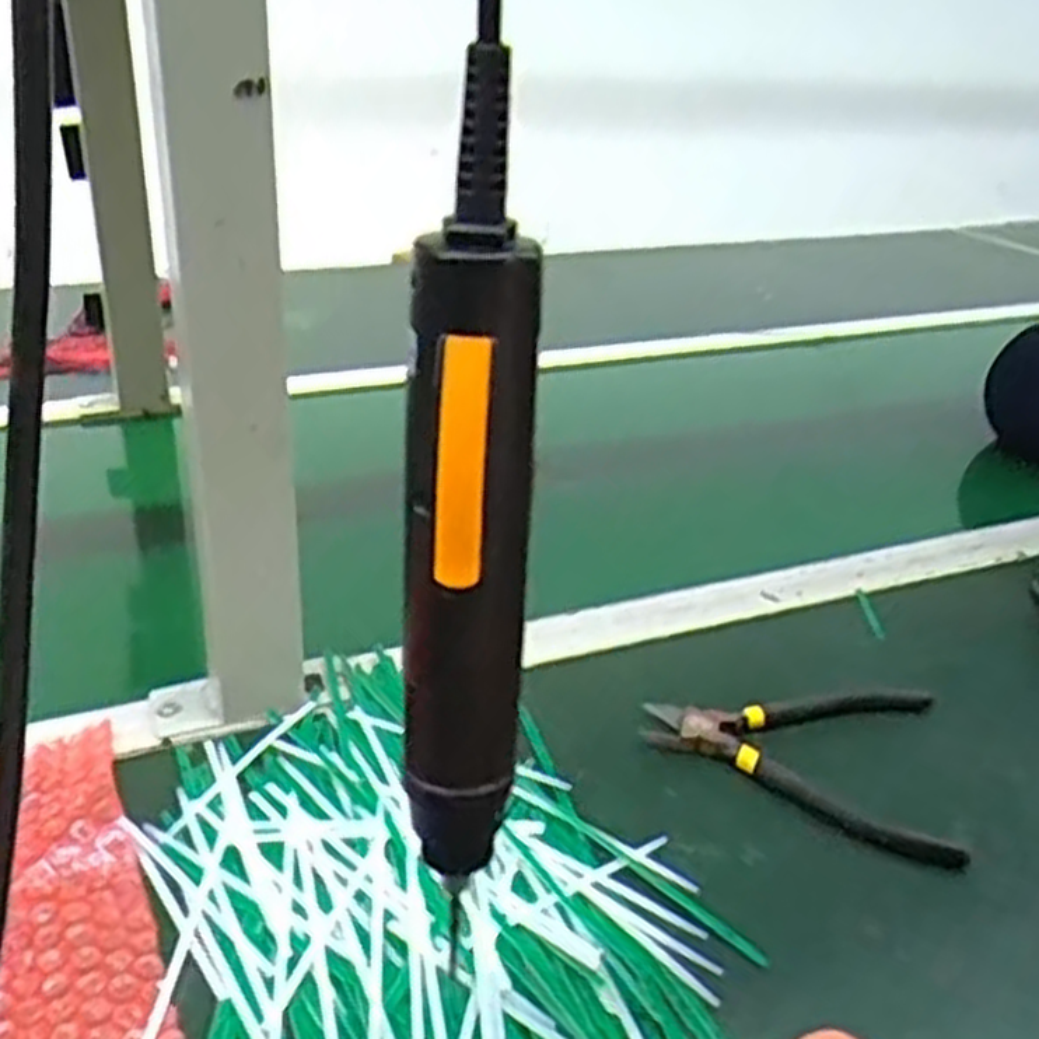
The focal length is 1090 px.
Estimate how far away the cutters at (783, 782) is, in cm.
51.6
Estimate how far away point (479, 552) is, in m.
0.265
